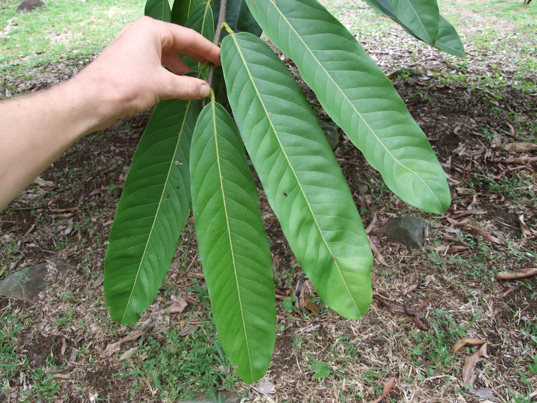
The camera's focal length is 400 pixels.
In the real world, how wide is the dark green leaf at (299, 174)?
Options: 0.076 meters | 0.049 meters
0.076 meters
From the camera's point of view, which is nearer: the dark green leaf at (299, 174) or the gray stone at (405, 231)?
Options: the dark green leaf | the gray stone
the dark green leaf
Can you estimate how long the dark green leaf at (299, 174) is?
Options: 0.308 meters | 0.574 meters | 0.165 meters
0.308 meters
